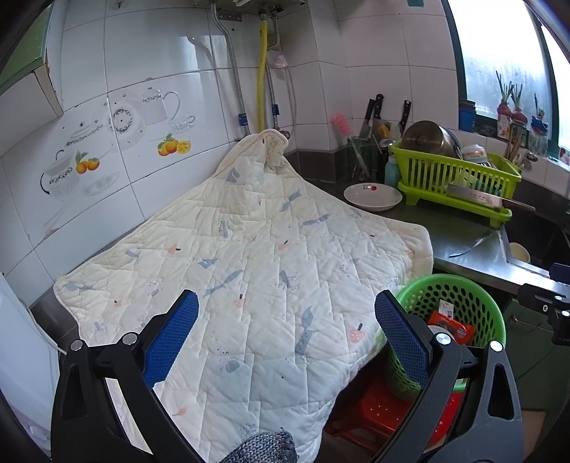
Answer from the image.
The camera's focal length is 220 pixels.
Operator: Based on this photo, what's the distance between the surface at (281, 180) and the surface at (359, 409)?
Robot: ~686 millimeters.
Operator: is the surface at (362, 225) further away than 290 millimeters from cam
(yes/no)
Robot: Yes.
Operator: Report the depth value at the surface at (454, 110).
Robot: ~564 millimeters.
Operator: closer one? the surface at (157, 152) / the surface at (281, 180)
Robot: The surface at (157, 152).
